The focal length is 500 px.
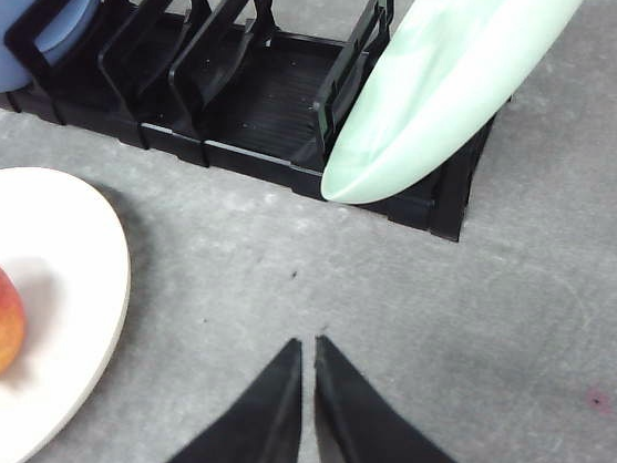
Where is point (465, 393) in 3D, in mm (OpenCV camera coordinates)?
(74, 76, 235)

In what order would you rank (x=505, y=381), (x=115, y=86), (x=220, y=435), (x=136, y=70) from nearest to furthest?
(x=220, y=435), (x=505, y=381), (x=115, y=86), (x=136, y=70)

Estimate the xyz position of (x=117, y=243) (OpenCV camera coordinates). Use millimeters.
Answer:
(-109, 7, 288)

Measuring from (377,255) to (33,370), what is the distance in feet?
0.663

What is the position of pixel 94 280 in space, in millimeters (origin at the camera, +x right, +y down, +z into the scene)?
(-129, 30, 303)

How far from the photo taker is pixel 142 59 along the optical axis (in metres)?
0.389

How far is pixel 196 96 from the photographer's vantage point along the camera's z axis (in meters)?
0.297

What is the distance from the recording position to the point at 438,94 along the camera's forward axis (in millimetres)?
155

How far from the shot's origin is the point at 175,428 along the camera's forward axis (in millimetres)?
253

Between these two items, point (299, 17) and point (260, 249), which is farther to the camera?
point (299, 17)

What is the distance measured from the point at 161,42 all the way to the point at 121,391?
0.266 m

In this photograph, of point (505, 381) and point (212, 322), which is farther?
point (212, 322)

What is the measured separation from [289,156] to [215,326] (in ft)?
0.378

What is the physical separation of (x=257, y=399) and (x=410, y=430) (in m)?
0.028

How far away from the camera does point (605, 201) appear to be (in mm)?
269

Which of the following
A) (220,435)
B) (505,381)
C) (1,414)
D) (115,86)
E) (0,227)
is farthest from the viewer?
(0,227)

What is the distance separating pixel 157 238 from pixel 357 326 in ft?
0.449

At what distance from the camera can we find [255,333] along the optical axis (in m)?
0.269

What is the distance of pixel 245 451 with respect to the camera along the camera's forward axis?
0.249 feet

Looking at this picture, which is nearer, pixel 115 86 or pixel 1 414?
pixel 1 414

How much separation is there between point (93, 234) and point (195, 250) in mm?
65

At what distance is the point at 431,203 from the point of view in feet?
0.854

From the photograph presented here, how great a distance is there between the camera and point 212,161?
0.327 metres
